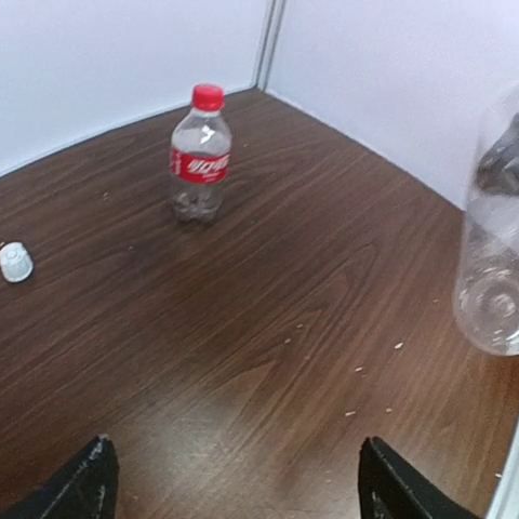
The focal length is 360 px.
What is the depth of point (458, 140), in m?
0.55
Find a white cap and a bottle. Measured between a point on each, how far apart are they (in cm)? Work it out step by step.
White cap: pixel (14, 258), depth ≈ 31.9 cm
Bottle: pixel (201, 140), depth ≈ 33.8 cm
Difference across the image ≈ 22.1 cm
Depth difference = 33.8 - 31.9 = 1.9 cm
Straight-line distance = √(difference across the image² + depth difference²) = √(22.1² + 1.9²) = 22.2 cm
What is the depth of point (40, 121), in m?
0.46
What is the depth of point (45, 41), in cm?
38.3
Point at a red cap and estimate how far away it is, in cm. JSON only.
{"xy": [209, 96], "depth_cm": 31.0}
